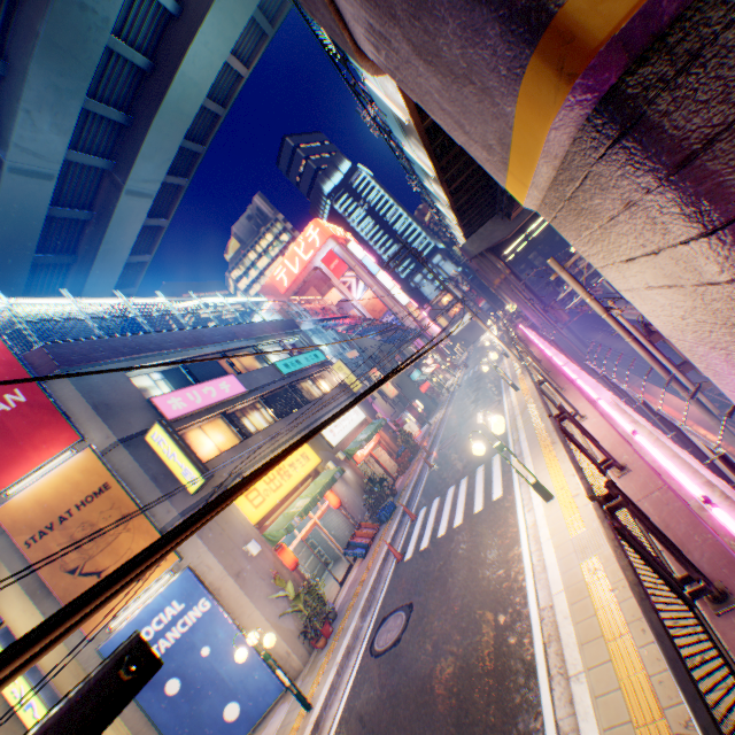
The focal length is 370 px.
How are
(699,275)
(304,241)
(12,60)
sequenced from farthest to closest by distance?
1. (304,241)
2. (12,60)
3. (699,275)

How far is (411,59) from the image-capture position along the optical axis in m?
3.67

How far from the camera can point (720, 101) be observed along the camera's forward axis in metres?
1.96

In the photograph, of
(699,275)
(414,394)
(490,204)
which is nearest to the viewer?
(699,275)

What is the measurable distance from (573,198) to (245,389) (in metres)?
16.0

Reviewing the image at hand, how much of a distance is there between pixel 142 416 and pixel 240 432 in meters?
3.88

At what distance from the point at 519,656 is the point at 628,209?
6.46 m

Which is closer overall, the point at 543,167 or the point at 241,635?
the point at 543,167

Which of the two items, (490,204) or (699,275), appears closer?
(699,275)

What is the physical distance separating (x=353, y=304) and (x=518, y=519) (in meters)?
50.8

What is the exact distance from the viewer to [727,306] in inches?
104

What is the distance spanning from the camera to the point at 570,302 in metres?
35.7

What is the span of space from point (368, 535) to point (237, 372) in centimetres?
1020

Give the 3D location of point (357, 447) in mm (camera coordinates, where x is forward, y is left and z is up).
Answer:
(19547, 519, -4245)

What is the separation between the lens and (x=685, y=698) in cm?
166

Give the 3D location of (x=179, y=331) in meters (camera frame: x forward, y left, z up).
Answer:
(16.98, 8.68, 1.67)

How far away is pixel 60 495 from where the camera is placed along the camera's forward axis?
10.4 meters

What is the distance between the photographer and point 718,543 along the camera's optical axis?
11.5ft

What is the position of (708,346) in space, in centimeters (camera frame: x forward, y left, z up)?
(356, -330, 21)

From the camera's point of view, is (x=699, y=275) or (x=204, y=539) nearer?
(x=699, y=275)

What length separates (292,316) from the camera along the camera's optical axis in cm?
4247

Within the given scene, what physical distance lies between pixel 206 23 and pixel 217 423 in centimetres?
1900

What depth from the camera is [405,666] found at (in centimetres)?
762
